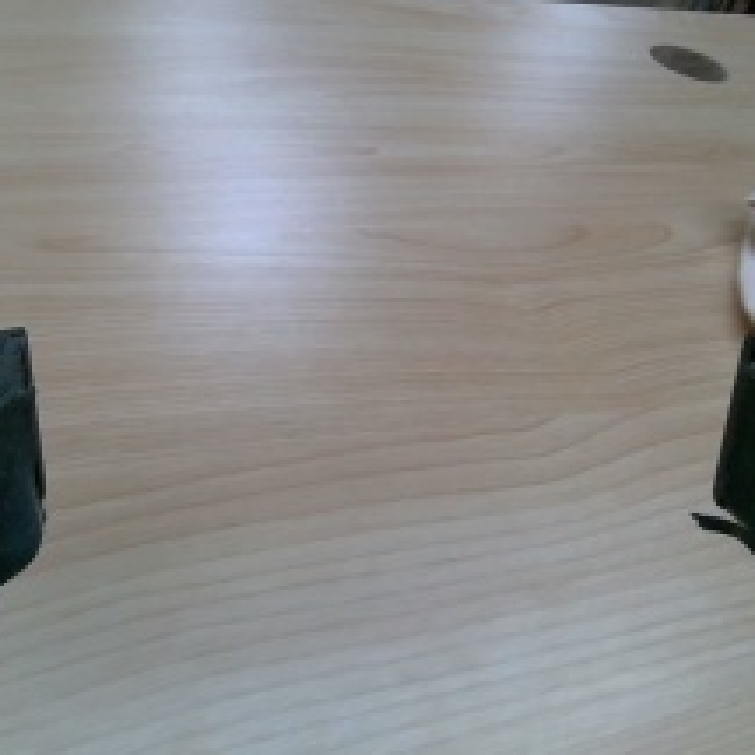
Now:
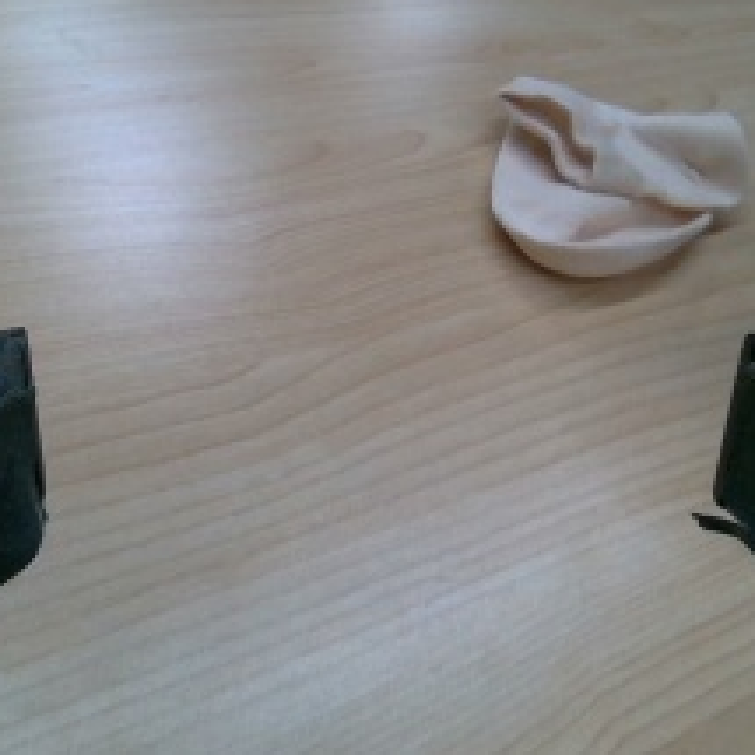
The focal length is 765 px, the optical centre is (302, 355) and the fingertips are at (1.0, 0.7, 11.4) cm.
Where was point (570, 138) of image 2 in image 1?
out of view
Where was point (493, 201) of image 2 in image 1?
[744, 299]
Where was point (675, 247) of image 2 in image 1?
out of view
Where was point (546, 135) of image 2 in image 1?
out of view
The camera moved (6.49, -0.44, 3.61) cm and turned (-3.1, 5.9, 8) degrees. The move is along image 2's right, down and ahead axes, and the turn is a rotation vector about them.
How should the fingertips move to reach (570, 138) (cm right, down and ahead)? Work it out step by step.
In image 1: out of view, so can't triangulate
Estimated depth ≈ 28.1 cm
Right of the camera = (x - centre x) × depth / focal length = (570 - 302) × 28.1 / 765 = 9.8 cm
Down from the camera = (y - centre y) × depth / focal length = (138 - 355) × 28.1 / 765 = -8.0 cm
Offset = (right, down, depth) - fingertips = (9.8, -8.0, 28.1) - (1.0, 0.7, 11.4) = (8.8, -8.7, 16.7) cm
Would the fingertips close on that exact spot? no
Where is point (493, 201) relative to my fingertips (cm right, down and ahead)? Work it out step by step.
In image 1: (744, 299)
Lens distortion: small
With the camera's turn undone = (744, 299) rotated by (3.1, -5.9, -8) degrees = (633, 208)
Shift in x = 633 - 493 = 140 px
Pixels from centre = 633 - 302 = 331 px
Depth = (focal length × move right - pixels from centre × move ahead) / shift = (765 × 6.49 - 331 × 3.61) / 140 = (4964.85 - 1194.91) / 140 = 3769.94 / 140 = 26.9 cm
Right of the camera = (x - centre x) × depth / focal length = (493 - 302) × 26.9 / 765 = 6.7 cm
Down from the camera = (y - centre y) × depth / focal length = (201 - 355) × 26.9 / 765 = -5.4 cm
Offset = (right, down, depth) - fingertips = (6.7, -5.4, 26.9) - (1.0, 0.7, 11.4) = (5.7, -6.1, 15.5) cm
Would the fingertips close on that exact spot? no
